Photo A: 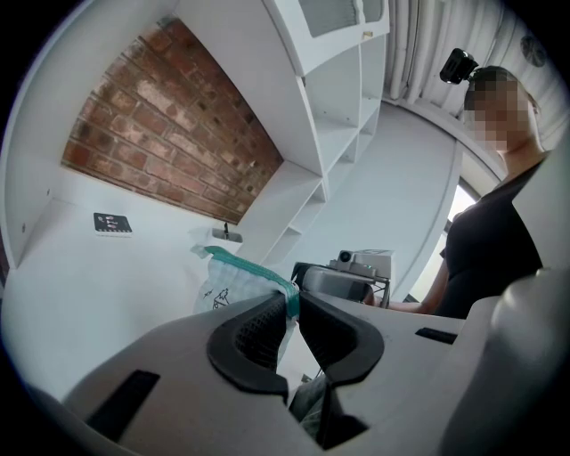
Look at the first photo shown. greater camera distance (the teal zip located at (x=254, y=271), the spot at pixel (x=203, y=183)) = spot at pixel (x=203, y=183)
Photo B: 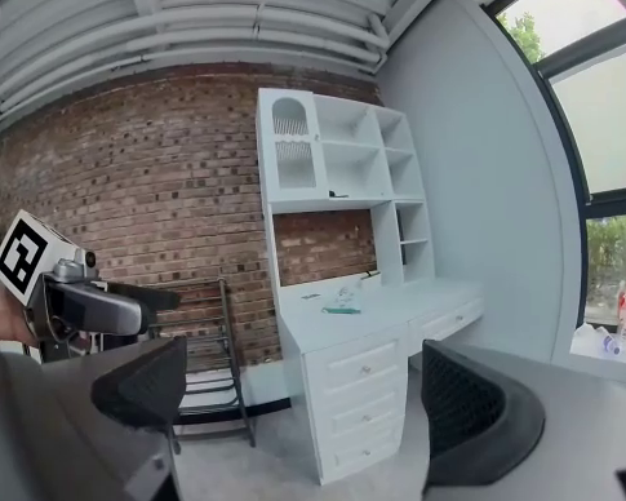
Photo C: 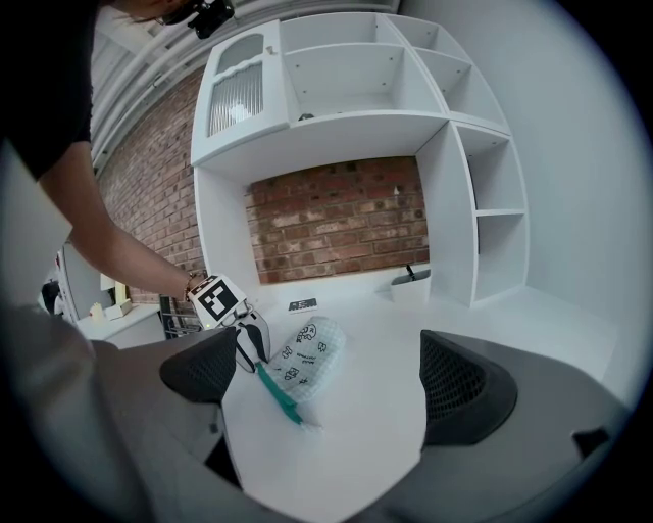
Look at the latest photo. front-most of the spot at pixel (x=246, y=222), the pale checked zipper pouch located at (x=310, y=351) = pale checked zipper pouch located at (x=310, y=351)
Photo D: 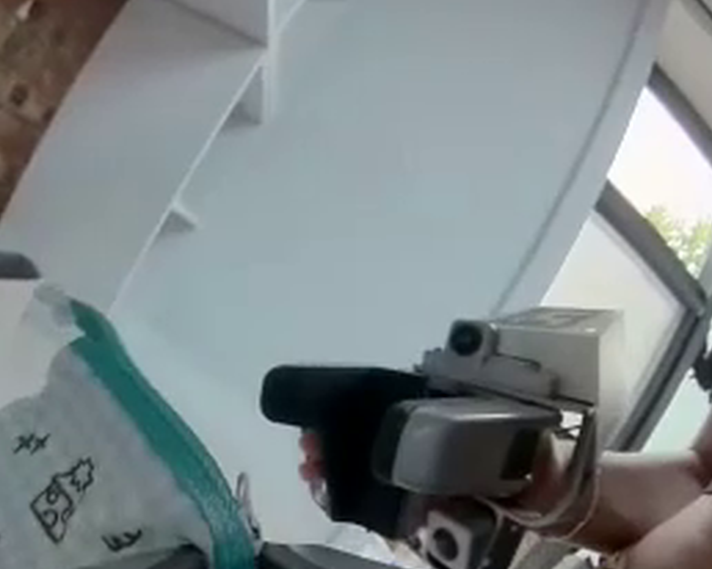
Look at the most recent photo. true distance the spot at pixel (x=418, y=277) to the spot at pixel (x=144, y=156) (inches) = 28.2
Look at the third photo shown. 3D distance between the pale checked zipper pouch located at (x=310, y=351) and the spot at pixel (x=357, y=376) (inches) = 3.8
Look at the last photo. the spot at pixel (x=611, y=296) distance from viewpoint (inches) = 62.7
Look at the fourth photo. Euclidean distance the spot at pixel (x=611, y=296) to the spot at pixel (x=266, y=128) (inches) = 55.0
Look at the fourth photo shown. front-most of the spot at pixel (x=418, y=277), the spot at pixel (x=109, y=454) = spot at pixel (x=109, y=454)
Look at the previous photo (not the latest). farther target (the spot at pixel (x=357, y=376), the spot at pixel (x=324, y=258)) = spot at pixel (x=324, y=258)
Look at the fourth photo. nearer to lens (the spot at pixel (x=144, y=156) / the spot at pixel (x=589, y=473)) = spot at pixel (x=589, y=473)
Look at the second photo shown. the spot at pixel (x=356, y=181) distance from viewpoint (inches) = 50.7
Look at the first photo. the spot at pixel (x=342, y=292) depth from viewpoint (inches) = 4.8
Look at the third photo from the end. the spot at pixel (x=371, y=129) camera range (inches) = 43.9
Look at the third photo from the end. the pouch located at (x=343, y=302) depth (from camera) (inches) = 33.5
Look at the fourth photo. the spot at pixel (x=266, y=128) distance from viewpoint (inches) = 36.2
